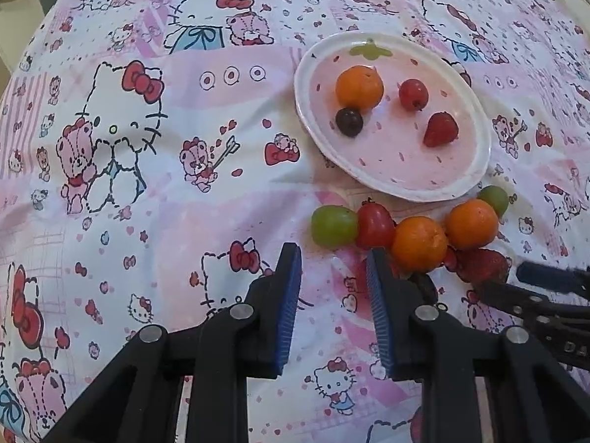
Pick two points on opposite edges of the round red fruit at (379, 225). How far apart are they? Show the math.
True size ≈ 2.6 cm
Edge pixels: (358, 224), (395, 227)
Size in pixels = √((395 − 358)² + (227 − 224)²) = 37 px
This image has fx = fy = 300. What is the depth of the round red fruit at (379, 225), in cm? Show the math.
Depth = focal length × true size / size in pixels = 300 × 2.6 / 37 = 21.1 cm
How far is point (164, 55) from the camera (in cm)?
22.7
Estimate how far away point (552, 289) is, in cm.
18.0
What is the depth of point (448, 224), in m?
0.227
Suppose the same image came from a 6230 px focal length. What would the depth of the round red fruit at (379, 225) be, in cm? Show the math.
Depth = focal length × true size / size in pixels = 6230 × 2.6 / 37 = 437.8 cm
